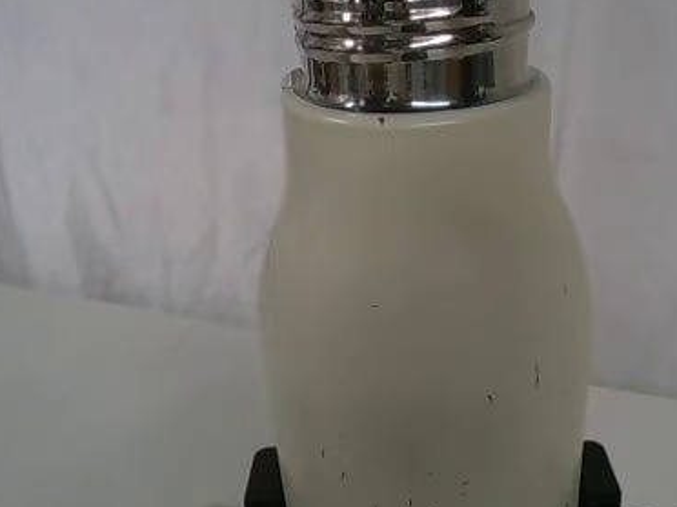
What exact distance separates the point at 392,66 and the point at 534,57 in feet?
1.143

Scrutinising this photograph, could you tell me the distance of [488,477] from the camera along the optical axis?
0.137 m

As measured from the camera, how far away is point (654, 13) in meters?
0.391

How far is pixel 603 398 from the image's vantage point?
426 mm

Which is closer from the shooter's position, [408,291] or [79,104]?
[408,291]

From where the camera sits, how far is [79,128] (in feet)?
2.082

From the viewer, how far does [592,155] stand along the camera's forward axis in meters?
0.439

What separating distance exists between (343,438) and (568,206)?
360mm

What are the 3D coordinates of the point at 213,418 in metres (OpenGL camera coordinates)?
(-0.075, -0.101, -0.448)

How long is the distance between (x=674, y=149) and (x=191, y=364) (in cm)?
34.6

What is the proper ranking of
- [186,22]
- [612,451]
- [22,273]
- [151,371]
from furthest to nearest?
[22,273] → [186,22] → [151,371] → [612,451]

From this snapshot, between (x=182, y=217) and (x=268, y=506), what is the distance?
1.591ft

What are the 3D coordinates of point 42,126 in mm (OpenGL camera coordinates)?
(-259, 113, -653)

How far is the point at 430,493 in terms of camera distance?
137 millimetres

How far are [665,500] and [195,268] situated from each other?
426 mm

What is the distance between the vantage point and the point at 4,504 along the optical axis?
40.1cm

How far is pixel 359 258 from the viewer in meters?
0.123

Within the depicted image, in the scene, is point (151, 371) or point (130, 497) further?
point (151, 371)

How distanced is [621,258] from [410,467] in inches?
14.50

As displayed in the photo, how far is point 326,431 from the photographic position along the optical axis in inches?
5.51

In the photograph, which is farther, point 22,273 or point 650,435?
point 22,273

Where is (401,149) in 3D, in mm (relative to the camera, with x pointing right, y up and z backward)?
(10, 17, -115)

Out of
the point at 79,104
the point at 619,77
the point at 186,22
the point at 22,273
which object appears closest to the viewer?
the point at 619,77
